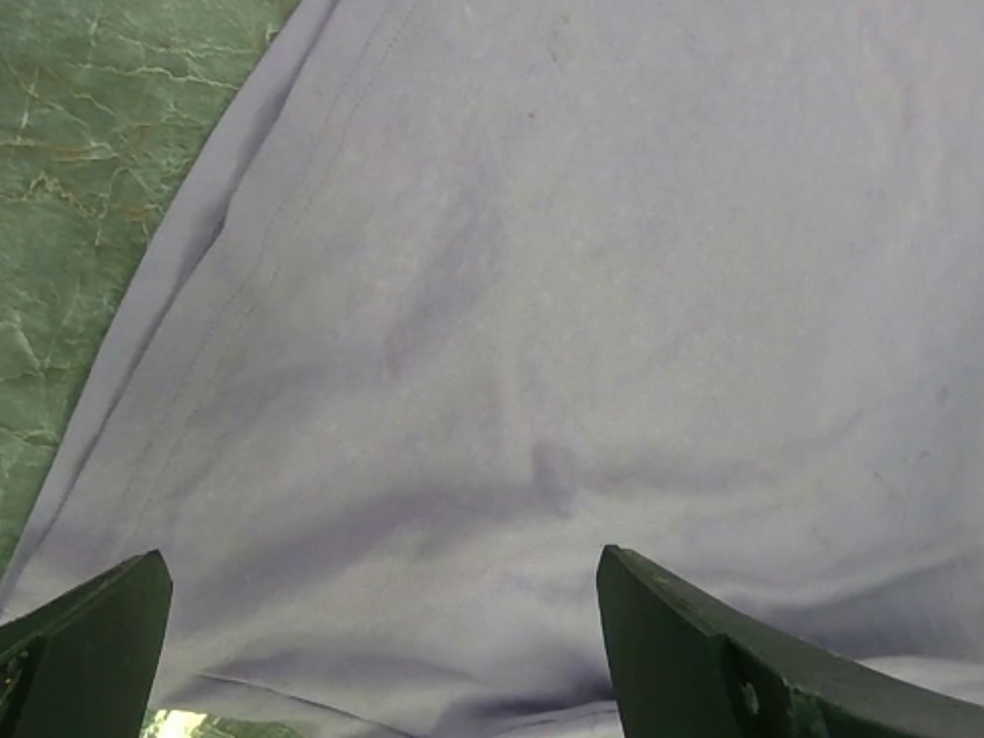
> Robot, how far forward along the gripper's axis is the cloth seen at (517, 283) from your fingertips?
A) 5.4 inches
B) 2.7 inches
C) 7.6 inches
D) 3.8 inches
A
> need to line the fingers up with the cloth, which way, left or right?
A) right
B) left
A
